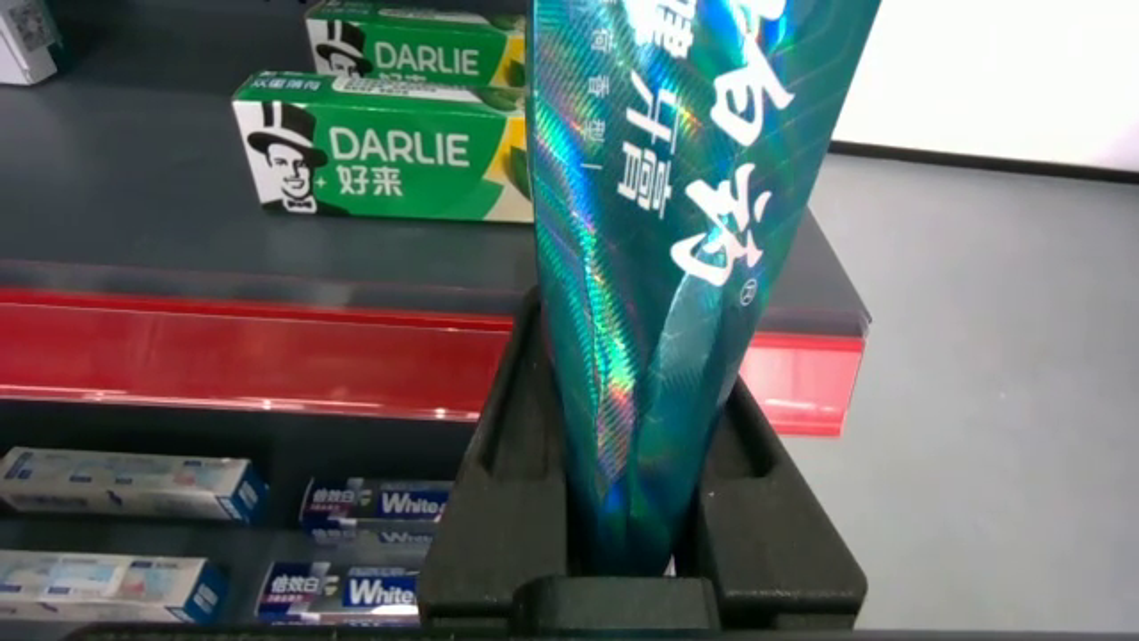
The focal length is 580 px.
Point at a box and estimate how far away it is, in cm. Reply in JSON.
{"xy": [365, 148], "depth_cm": 23.3}
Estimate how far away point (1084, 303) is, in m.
1.742
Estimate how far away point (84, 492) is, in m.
0.561
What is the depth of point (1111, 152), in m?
2.226
